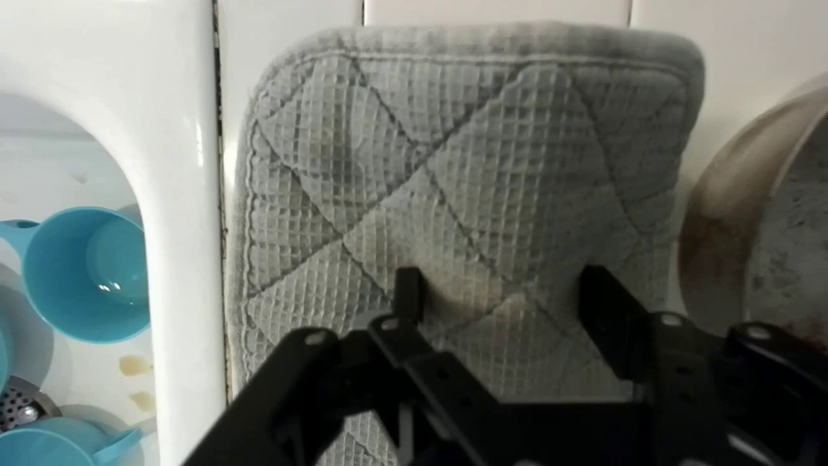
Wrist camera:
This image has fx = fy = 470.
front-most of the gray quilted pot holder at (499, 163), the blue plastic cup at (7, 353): the gray quilted pot holder
